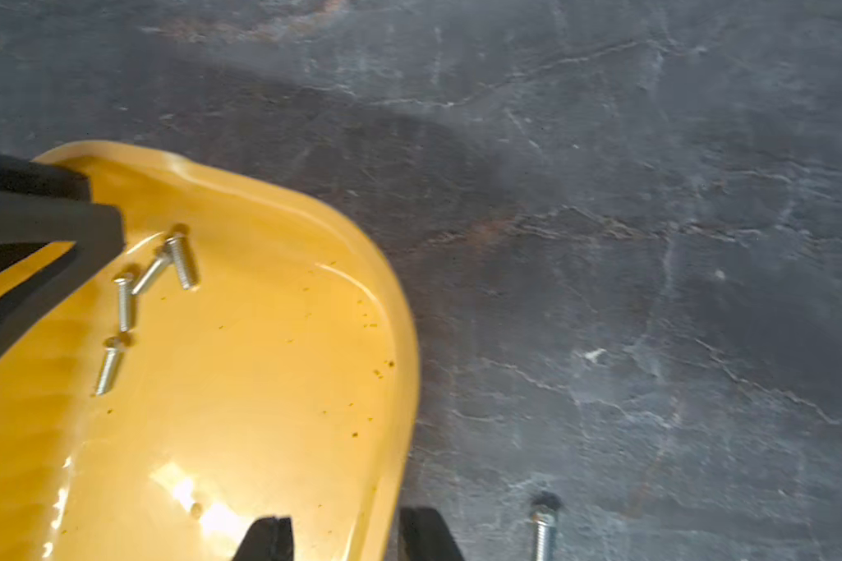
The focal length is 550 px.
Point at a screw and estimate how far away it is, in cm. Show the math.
Pixel: (119, 340)
Edge pixels: (97, 394), (120, 334)
Size in pixels = √((120 − 97)² + (394 − 334)²) = 64 px
Physical size ≈ 2.7 cm
Depth = focal length × physical size / size in pixels = 550 × 2.7 / 64 = 23.2 cm
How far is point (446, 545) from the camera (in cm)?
8.5
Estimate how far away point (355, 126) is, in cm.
22.8
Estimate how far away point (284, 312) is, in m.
0.225
